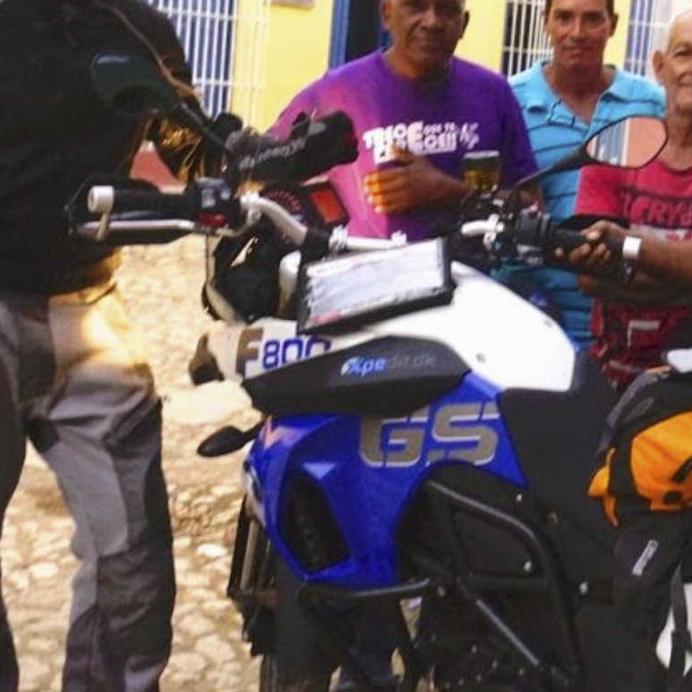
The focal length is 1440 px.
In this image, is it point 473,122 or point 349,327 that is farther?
point 473,122

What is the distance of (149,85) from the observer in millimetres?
2221

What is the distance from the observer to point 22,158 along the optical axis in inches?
104

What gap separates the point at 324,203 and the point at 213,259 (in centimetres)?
24

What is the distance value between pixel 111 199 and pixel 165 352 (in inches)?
173

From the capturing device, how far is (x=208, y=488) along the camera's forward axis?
498 cm

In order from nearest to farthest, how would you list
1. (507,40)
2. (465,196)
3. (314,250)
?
(314,250)
(465,196)
(507,40)

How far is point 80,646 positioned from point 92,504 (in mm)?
294

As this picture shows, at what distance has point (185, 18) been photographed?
11.3 meters

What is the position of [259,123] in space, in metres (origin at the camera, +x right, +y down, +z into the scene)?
(-0.74, -1.90, 12.31)

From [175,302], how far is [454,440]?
5558mm

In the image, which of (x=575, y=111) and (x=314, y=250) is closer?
(x=314, y=250)

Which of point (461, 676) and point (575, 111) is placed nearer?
point (461, 676)

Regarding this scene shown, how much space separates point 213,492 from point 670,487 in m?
3.00

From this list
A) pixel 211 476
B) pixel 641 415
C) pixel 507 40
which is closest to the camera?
pixel 641 415

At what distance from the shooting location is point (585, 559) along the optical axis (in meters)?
2.33

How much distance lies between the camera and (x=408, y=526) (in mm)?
2568

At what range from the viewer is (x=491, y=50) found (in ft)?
50.3

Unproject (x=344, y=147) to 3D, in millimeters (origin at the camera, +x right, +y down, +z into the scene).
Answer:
(-3, -354, 2563)

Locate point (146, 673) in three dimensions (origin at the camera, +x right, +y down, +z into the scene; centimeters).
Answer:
(-39, 64, 287)

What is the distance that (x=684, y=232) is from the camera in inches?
135

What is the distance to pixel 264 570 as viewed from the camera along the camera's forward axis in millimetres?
3014

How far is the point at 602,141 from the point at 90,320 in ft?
3.36
